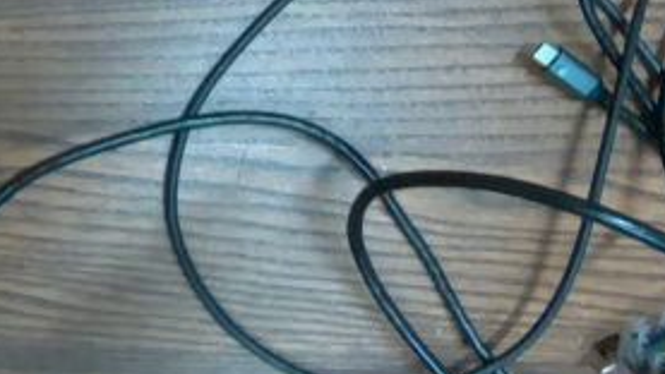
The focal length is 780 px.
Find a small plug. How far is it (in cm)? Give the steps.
Pixel: (567, 70)
Edge pixels: (538, 46), (603, 98)
Size in the image = sqrt((603 - 538)^2 + (98 - 46)^2) = 83 px
Real size ≈ 3.4 cm
Distance from the camera = focal length * real size / size in the image = 780 * 3.4 / 83 = 32.0 cm
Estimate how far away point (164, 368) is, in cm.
27.1
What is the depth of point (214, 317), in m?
0.27
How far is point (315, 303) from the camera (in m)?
0.28
